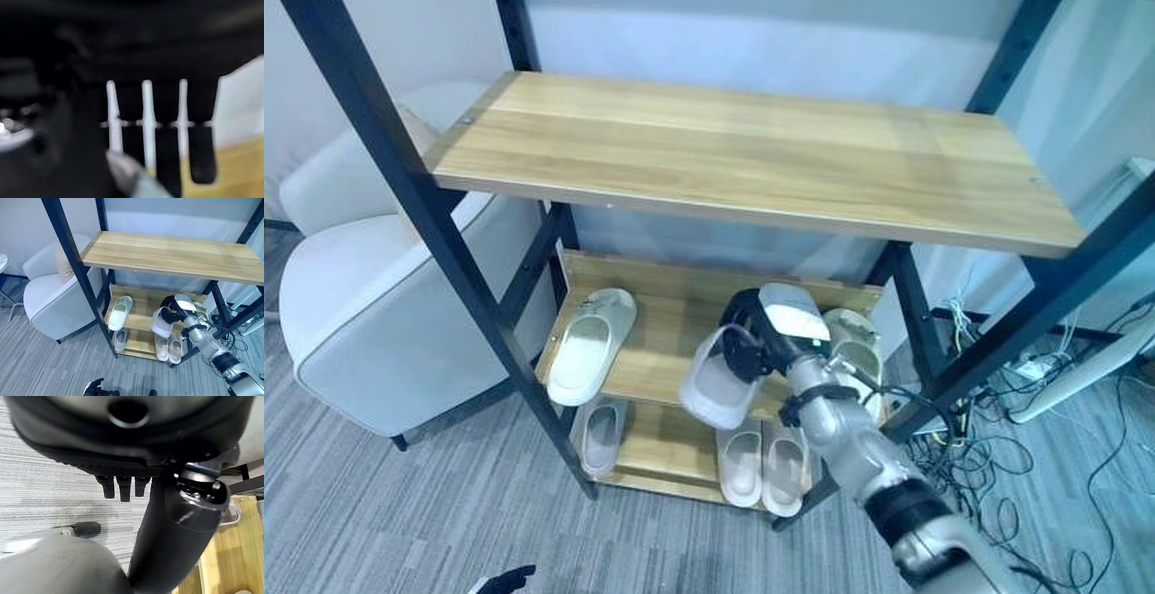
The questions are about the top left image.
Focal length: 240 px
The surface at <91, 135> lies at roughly 7 centimetres from the camera.
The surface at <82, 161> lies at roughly 6 centimetres from the camera.
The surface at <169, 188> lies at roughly 13 centimetres from the camera.
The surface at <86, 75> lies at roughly 7 centimetres from the camera.
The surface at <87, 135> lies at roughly 7 centimetres from the camera.
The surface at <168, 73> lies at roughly 7 centimetres from the camera.
